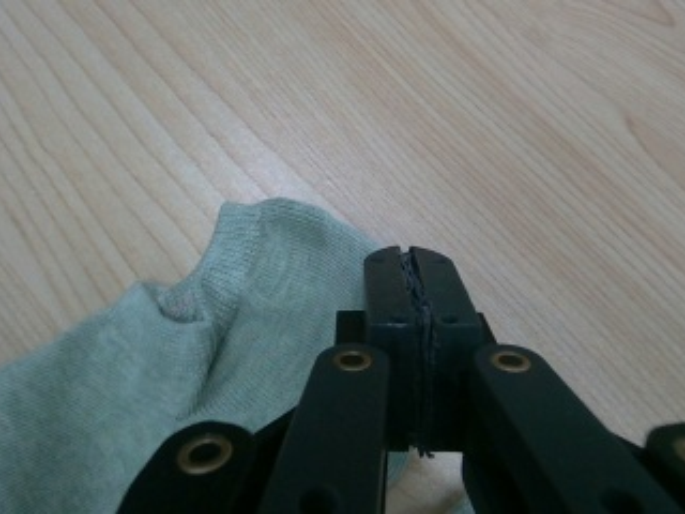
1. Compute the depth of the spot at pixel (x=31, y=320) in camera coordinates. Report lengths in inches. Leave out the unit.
5.4
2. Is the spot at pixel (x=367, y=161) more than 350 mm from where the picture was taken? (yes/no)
No
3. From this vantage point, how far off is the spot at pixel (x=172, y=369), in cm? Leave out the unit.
10.6
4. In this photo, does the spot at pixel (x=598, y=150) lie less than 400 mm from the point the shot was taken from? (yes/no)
Yes
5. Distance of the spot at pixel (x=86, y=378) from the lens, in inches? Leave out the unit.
4.1
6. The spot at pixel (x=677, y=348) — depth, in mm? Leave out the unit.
124
